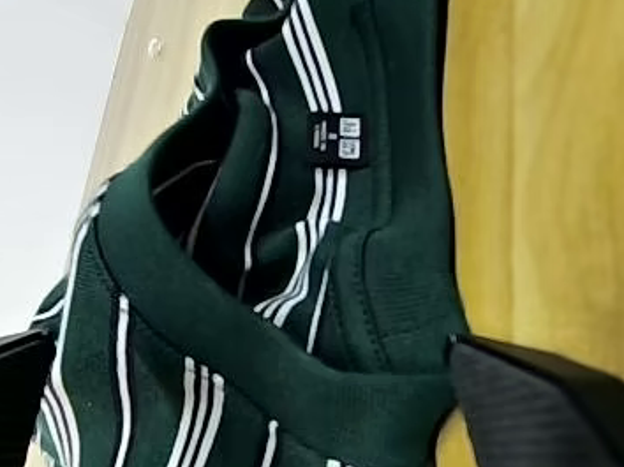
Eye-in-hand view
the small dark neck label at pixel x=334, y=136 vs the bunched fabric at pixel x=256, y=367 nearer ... the bunched fabric
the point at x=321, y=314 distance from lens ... 13.6 cm
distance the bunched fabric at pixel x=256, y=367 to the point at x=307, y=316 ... 2.4 cm
